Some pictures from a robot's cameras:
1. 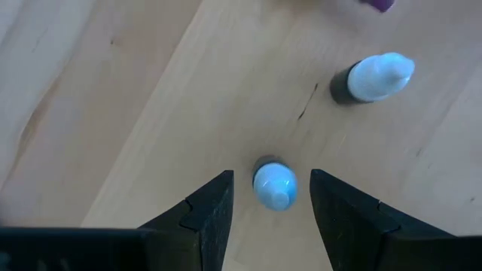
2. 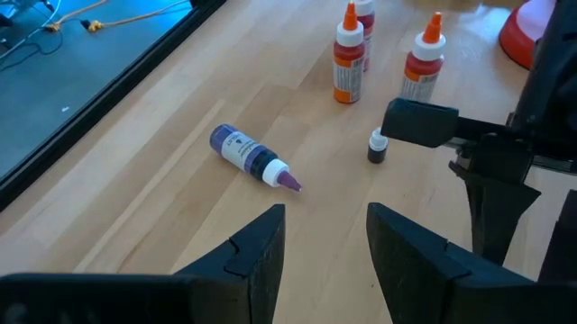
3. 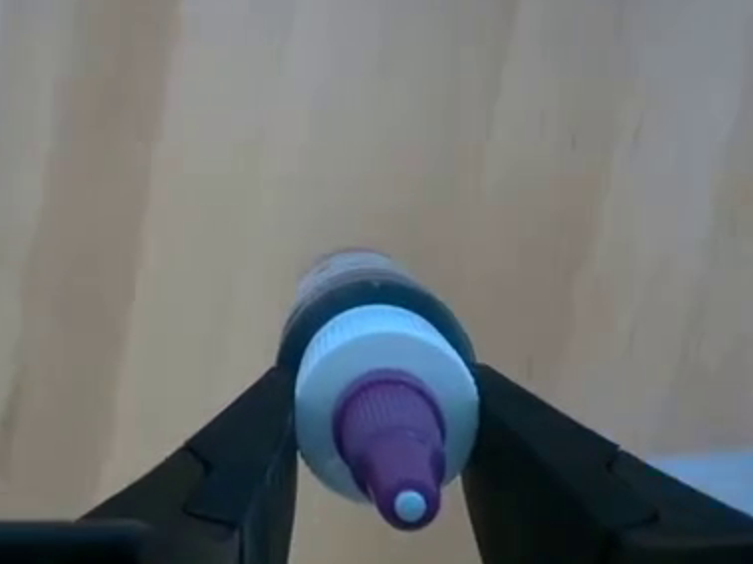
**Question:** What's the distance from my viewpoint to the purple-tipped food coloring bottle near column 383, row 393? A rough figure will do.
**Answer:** Its depth is about 89mm.

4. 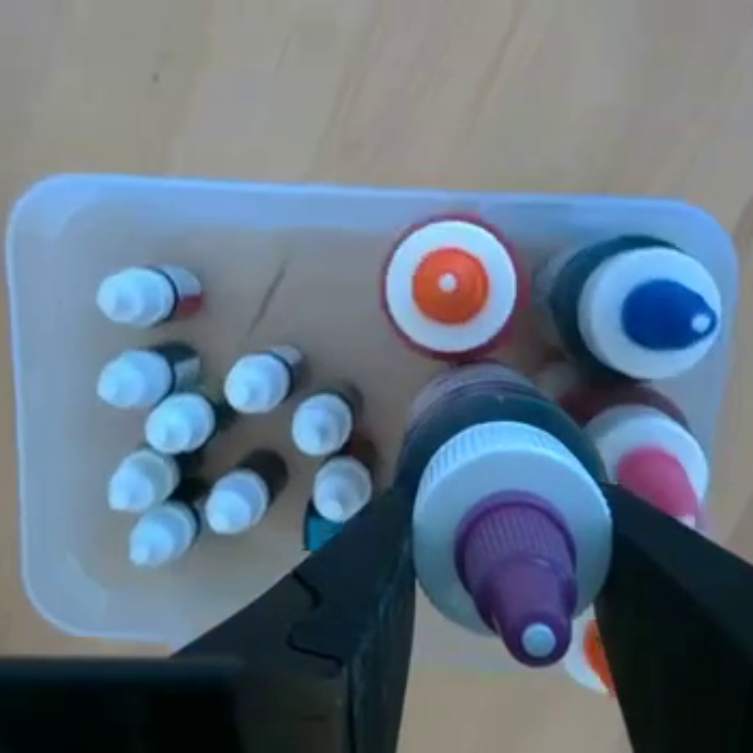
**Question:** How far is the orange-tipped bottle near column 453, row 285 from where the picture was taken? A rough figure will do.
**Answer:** Approximately 134mm.

